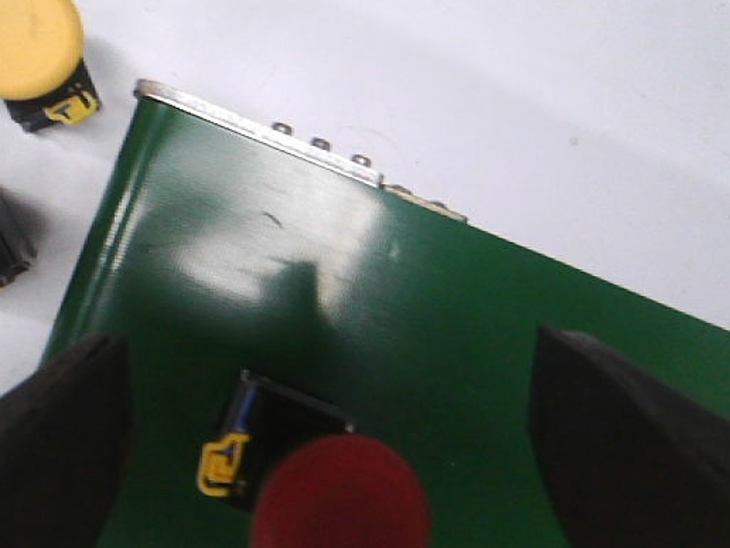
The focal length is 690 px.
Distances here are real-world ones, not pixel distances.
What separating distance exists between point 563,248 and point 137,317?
19.8 cm

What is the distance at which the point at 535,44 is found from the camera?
314 mm

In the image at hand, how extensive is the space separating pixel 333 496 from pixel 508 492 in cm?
13.2

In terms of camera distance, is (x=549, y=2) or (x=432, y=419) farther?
(x=549, y=2)

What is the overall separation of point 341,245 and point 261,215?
27 mm

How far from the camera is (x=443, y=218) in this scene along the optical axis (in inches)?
9.02

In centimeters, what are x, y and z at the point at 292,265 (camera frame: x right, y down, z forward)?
(-2.3, -0.3, 21.7)

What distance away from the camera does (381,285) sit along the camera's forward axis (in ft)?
0.74

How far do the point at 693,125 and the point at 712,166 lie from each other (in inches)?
0.87

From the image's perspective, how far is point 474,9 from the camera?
305 mm

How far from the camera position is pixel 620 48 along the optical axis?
0.33m

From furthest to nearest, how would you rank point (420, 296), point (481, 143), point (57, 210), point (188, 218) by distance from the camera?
point (481, 143) > point (57, 210) > point (420, 296) > point (188, 218)

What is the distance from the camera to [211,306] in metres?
0.21

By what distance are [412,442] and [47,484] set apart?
0.16m

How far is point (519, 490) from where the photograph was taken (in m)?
0.24

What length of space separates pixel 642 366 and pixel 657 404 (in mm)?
176

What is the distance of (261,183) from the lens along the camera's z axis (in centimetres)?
21.2

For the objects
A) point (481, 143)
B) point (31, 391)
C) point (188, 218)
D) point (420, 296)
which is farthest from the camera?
point (481, 143)

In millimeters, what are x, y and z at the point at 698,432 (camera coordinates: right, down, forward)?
(38, 18, 83)

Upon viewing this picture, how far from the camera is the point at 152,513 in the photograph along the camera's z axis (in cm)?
21.0

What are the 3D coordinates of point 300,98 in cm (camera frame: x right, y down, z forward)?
(-2.7, -7.3, 28.5)

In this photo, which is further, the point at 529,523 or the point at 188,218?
the point at 529,523
